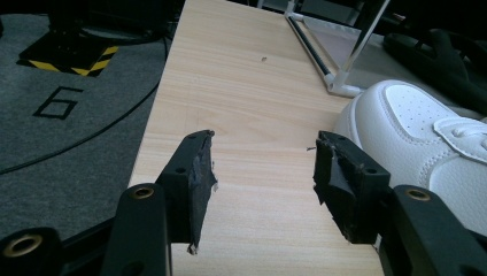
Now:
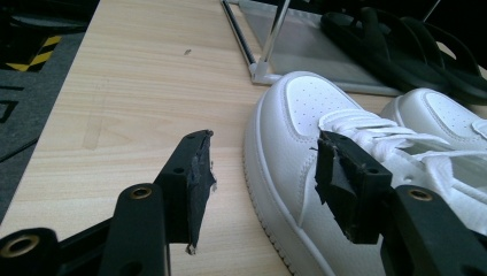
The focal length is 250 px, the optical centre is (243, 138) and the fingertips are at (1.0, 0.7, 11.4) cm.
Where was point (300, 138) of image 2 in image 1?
[413, 140]
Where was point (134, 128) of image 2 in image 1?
[228, 121]
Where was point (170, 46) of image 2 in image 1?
[248, 53]
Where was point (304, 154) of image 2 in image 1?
[423, 156]
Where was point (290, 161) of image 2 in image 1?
[404, 162]
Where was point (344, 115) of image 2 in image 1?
[458, 122]
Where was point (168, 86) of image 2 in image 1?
[251, 88]
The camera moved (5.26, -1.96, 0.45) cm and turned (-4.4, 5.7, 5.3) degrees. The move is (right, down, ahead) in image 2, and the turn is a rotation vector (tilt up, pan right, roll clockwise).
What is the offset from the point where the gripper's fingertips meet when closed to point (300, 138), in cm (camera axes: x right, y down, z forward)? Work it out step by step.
Match in image 1: (413, 140)
Lens distortion: small
With the camera's turn undone = (413, 140) rotated by (4.4, -5.7, -5.3) degrees = (378, 107)
Disparity in x = 378 - 300 = 78 px
Pixels from centre = 378 - 243 = 135 px
Depth = (focal length · move right - pixels from centre · move ahead) / disparity = (250 · 5.26 - 135 · 0.45) / 78 = (1315 - 60.75) / 78 = 1254.25 / 78 = 16.1 cm
Right of the camera = (x - centre x) · depth / focal length = (300 - 243) · 16.1 / 250 = 3.7 cm
Down from the camera = (y - centre y) · depth / focal length = (138 - 138) · 16.1 / 250 = 0.0 cm
Offset = (right, down, depth) - fingertips = (3.7, 0.0, 16.1) - (1.0, 0.7, 11.4) = (2.7, -0.7, 4.7) cm
Would the fingertips close on that exact spot? no
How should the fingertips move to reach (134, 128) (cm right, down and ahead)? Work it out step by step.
Match in image 1: (228, 121)
Lens distortion: small
With the camera's turn undone = (228, 121) rotated by (4.4, -5.7, -5.3) degrees = (200, 104)
Disparity in x = 200 - 134 = 66 px
Pixels from centre = 200 - 243 = -43 px
Depth = (focal length · move right - pixels from centre · move ahead) / disparity = (250 · 5.26 - (-43) · 0.45) / 66 = (1315 - (-19.35)) / 66 = 1334.35 / 66 = 20.2 cm
Right of the camera = (x - centre x) · depth / focal length = (134 - 243) · 20.2 / 250 = -8.8 cm
Down from the camera = (y - centre y) · depth / focal length = (128 - 138) · 20.2 / 250 = -0.8 cm
Offset = (right, down, depth) - fingertips = (-8.8, -0.8, 20.2) - (1.0, 0.7, 11.4) = (-9.8, -1.5, 8.8) cm
Would the fingertips close on that exact spot? no
